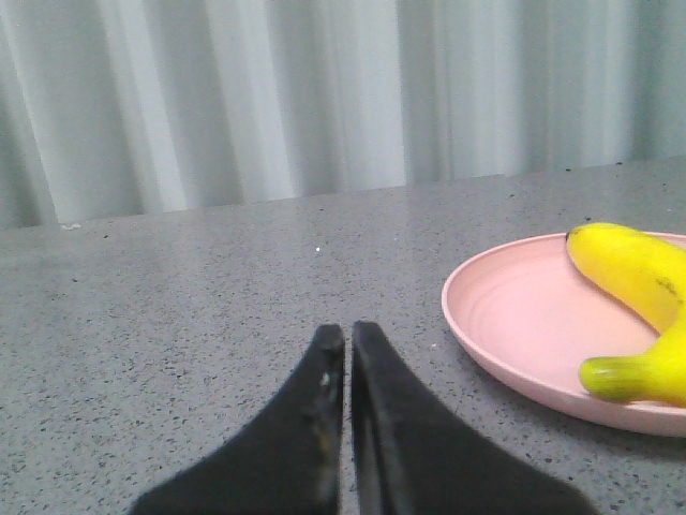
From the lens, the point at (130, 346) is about 36 cm away.
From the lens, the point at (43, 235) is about 65 cm away.
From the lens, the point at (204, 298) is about 42 cm away.
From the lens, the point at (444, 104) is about 67 cm away.
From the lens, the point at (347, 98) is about 67 cm away.
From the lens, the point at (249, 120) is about 67 cm away.
